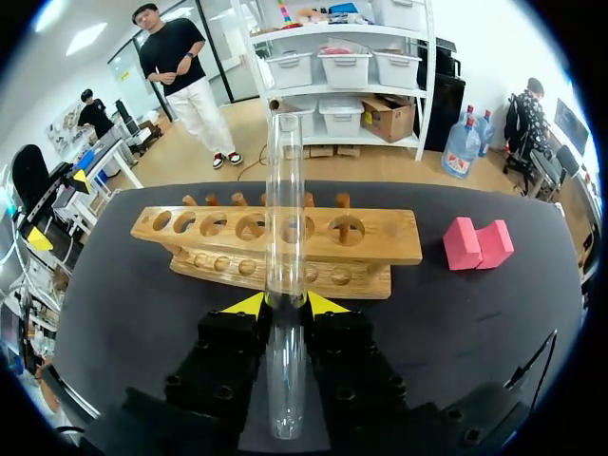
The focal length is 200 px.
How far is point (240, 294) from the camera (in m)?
0.189
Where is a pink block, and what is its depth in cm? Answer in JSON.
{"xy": [463, 249], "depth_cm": 13.5}
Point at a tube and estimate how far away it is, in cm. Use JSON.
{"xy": [286, 218], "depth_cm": 9.9}
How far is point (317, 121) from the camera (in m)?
1.435
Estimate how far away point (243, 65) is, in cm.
244.7
